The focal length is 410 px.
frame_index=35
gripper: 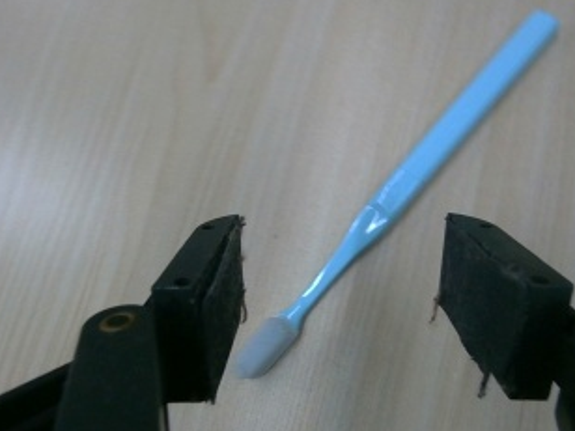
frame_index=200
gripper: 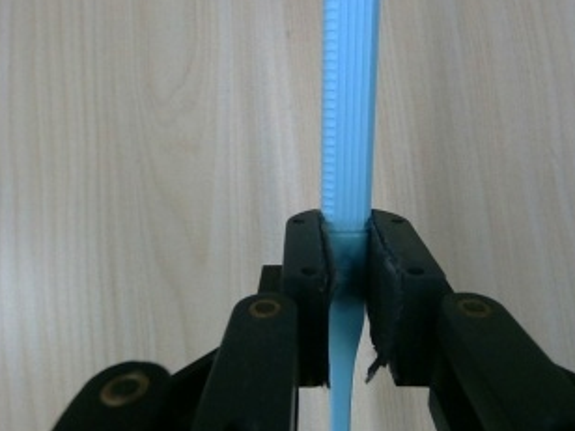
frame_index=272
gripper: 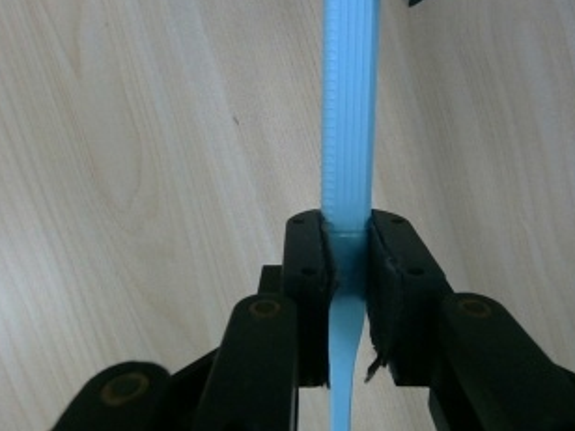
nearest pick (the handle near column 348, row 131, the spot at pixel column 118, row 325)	the handle near column 348, row 131
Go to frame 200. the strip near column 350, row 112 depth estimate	7.8 cm
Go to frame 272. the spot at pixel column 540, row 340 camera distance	17.3 cm
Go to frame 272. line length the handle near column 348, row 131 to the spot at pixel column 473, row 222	11.8 cm
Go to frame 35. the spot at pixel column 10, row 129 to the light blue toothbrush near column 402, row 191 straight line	22.4 cm
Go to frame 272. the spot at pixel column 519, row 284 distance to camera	17.1 cm
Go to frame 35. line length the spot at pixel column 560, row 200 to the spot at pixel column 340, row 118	9.2 cm
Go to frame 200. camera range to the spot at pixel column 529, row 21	17.1 cm
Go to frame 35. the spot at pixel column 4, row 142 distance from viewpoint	24.0 cm
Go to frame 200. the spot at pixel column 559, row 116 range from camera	16.4 cm
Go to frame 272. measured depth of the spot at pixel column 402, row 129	17.4 cm
